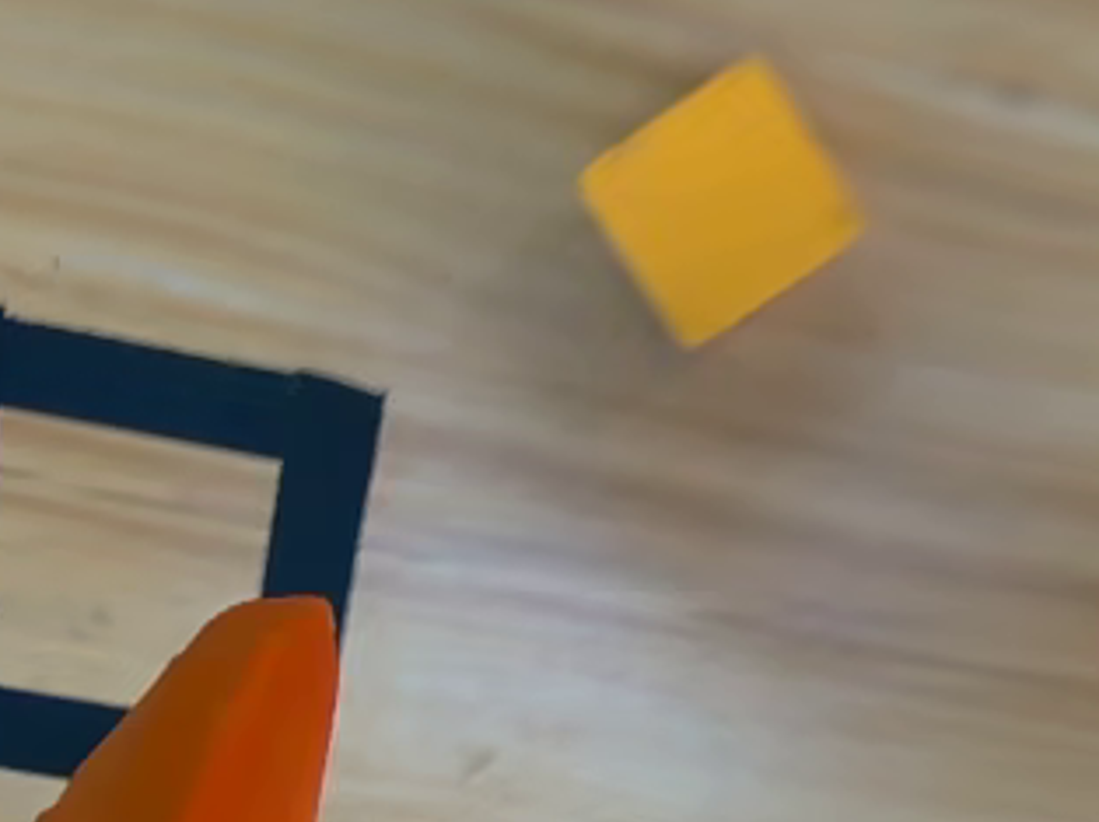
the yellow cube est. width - 0.041 meters
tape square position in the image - 120,582
